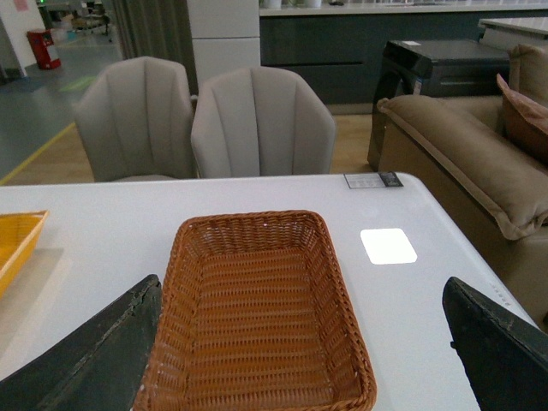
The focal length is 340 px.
range pixel column 296, row 231 to the basket located at column 257, row 300 (millimeters): 149
distant one of pixel column 363, row 328, pixel column 288, row 137: pixel column 288, row 137
pixel column 547, row 193 → pixel column 415, row 230 length (millimeters): 518
range to pixel column 296, row 231 (millimeters): 602
distance from pixel column 547, row 204 to pixel column 116, row 242 (millimeters): 1070
